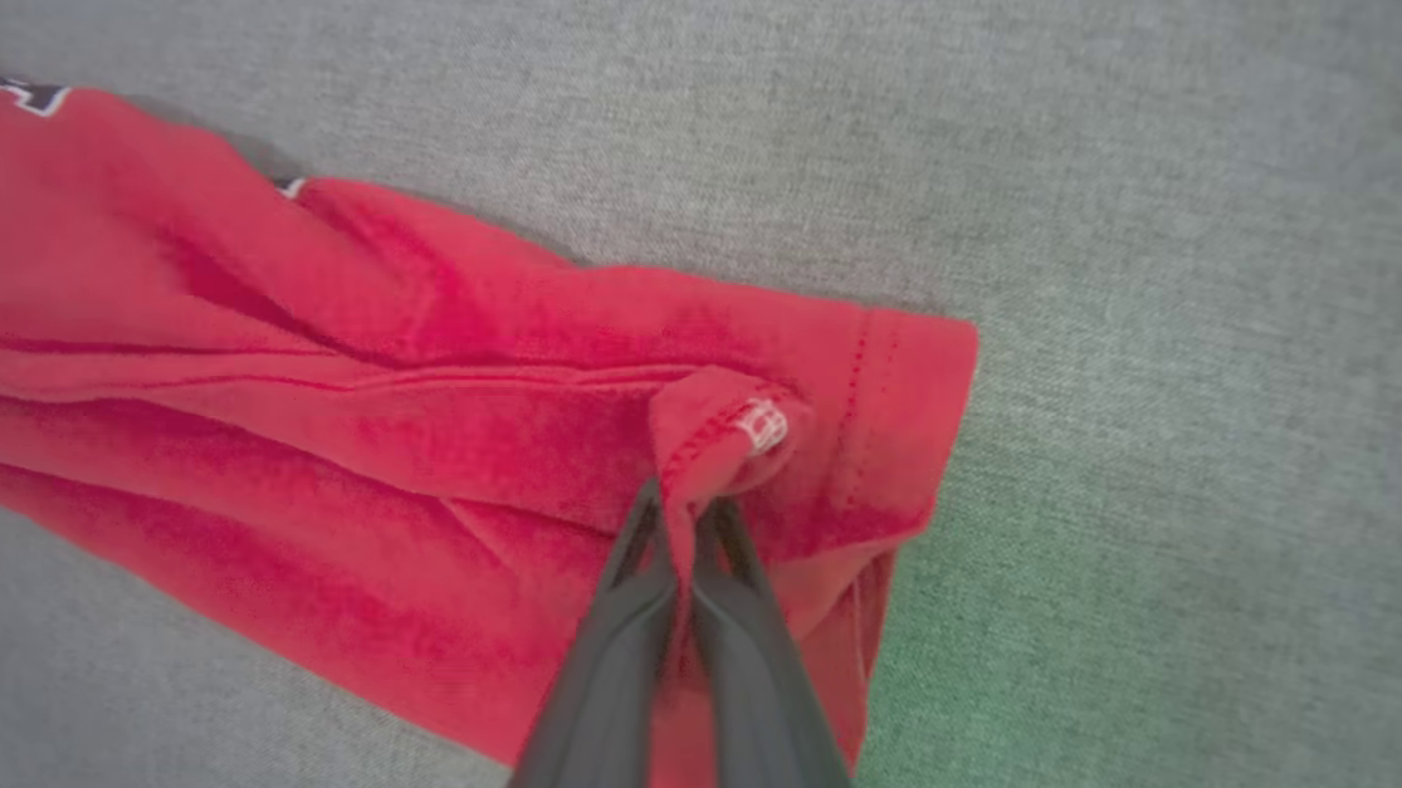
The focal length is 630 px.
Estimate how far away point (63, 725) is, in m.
0.161
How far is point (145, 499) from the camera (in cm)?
14.4
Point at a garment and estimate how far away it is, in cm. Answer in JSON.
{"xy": [293, 387], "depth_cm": 12.4}
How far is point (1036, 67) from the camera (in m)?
0.123
